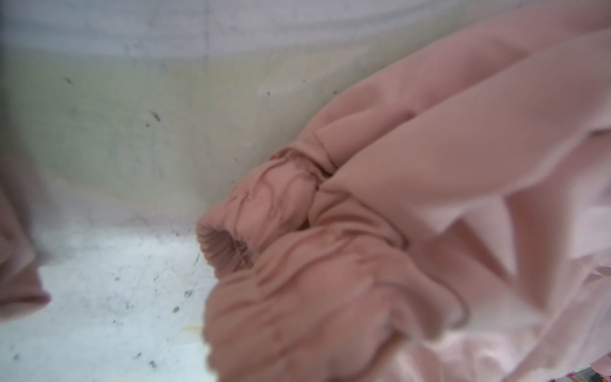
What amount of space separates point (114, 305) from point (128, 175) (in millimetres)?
62

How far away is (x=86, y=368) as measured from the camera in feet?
0.357

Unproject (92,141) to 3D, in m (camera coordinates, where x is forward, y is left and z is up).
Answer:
(0.071, 0.069, 0.013)

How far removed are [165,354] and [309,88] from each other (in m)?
0.150

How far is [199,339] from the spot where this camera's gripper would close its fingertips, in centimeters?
6.8

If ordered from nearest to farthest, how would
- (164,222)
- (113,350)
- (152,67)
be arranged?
(152,67)
(164,222)
(113,350)

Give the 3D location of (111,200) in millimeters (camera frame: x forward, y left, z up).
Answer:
(80, 70, -6)

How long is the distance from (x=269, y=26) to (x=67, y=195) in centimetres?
8.9

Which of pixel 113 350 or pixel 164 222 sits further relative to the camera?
pixel 113 350

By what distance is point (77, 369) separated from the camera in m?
0.107

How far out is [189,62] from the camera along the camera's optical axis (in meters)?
0.070

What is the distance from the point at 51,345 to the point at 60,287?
3.5 centimetres

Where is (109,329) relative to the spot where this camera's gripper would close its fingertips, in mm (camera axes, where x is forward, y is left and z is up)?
(9, 90, -14)

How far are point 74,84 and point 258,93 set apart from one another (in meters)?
0.055

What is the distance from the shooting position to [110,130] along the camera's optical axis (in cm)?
7.1

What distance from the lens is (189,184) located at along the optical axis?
0.279ft

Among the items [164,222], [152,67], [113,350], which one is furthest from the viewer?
[113,350]

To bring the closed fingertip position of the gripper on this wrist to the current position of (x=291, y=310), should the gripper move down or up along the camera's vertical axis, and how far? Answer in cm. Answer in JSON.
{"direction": "up", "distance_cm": 1.9}

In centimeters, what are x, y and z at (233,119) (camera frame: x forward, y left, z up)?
(8.0, 2.4, 2.3)

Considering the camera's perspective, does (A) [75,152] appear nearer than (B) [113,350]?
Yes

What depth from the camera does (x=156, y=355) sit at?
0.385 feet

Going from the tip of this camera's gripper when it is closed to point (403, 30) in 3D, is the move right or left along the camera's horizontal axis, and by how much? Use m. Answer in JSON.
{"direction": "right", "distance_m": 0.041}

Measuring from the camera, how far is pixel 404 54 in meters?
0.085

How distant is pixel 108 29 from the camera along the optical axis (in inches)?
2.43

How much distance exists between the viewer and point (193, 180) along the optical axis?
0.278 feet

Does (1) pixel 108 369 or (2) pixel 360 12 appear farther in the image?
(1) pixel 108 369

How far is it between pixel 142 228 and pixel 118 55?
5.9 centimetres
